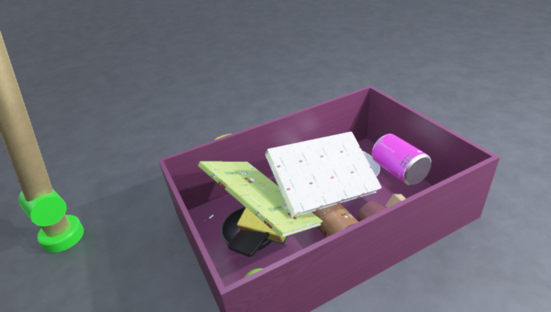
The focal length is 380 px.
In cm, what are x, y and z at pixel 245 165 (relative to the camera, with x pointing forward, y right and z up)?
(86.8, -6.8, -2.2)

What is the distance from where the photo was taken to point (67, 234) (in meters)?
0.88

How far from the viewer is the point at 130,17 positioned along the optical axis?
2.46 metres

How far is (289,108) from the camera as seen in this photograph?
4.370 ft

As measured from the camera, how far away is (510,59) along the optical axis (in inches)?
58.54

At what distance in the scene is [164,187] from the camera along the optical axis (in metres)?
1.05

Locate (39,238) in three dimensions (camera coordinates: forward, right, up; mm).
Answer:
(883, -547, -191)

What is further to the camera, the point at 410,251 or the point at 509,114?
the point at 509,114

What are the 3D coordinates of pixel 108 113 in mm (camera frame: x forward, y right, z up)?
(1427, -628, 160)

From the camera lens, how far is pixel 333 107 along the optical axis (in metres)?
1.02

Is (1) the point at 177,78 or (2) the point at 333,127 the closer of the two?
(2) the point at 333,127

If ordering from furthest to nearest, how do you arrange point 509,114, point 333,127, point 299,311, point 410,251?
point 509,114, point 333,127, point 410,251, point 299,311

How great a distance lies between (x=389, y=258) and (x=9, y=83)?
2.616 feet

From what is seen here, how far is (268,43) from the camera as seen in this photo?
1.86 meters

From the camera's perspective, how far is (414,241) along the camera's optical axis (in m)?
0.77

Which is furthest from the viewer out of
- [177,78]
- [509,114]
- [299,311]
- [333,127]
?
[177,78]

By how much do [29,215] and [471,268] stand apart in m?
0.92

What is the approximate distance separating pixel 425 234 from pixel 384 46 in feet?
3.76

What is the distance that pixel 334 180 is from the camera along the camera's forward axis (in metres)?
0.77

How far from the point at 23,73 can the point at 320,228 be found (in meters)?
1.75

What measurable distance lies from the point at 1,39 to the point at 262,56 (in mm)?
1164

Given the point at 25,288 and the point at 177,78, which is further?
the point at 177,78

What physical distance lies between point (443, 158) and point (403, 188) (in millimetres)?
123
